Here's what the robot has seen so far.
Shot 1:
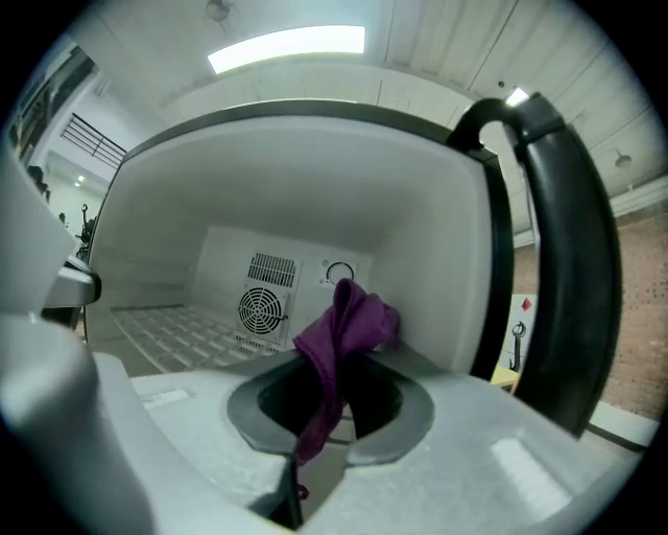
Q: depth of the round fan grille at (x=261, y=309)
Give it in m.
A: The camera is 0.249 meters from the round fan grille at (x=261, y=309).
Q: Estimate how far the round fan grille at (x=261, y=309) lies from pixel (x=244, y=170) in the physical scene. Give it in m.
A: approx 0.214 meters
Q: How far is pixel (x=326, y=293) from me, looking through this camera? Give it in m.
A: 0.255 meters.
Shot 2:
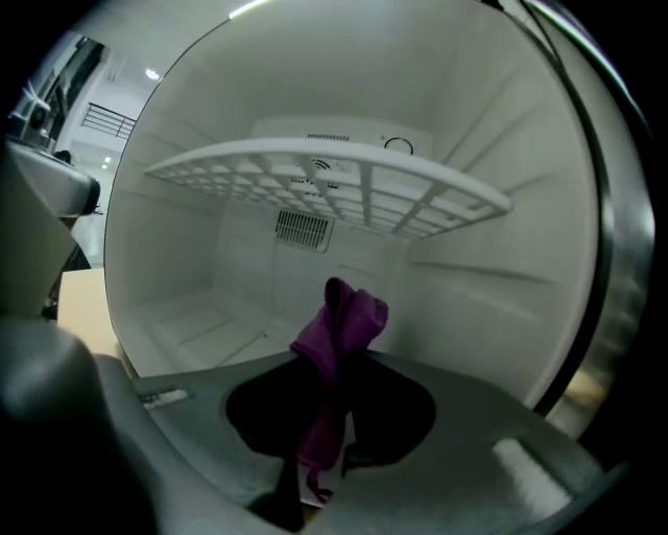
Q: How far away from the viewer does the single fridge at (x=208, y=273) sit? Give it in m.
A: Roughly 0.261 meters from the viewpoint.
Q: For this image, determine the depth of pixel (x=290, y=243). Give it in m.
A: Maybe 0.241 meters.
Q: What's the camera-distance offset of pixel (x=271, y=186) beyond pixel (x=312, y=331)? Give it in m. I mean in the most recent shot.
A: Roughly 0.035 meters farther from the camera.
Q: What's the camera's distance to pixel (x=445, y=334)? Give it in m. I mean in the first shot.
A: Pixel (x=445, y=334) sits about 0.063 meters away.
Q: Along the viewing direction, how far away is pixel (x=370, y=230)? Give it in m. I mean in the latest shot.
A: About 0.215 meters.
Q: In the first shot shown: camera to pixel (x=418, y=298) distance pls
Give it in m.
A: The camera is 0.095 meters from pixel (x=418, y=298).
